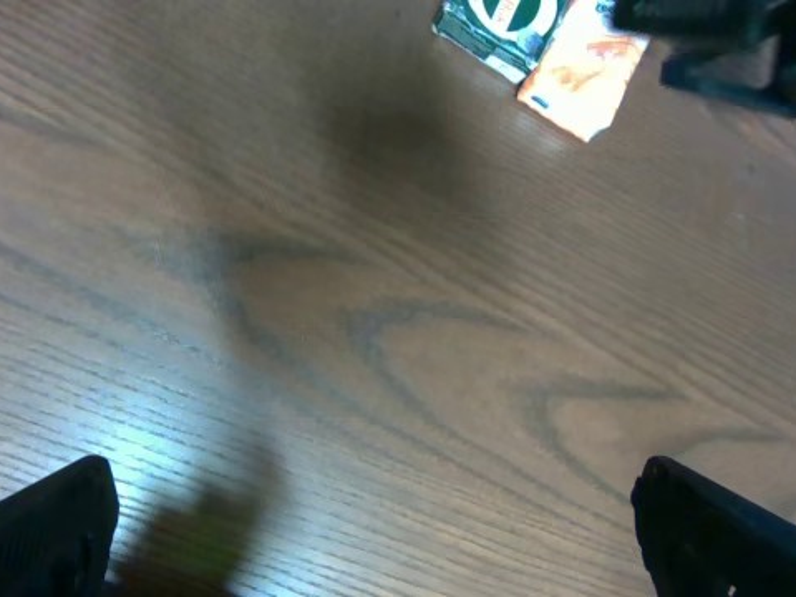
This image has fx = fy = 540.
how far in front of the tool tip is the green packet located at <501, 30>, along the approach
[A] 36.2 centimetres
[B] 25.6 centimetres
B
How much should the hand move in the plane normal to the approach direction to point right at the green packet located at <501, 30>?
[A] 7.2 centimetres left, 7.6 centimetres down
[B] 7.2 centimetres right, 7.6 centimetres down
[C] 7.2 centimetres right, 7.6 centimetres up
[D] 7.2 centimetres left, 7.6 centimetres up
C
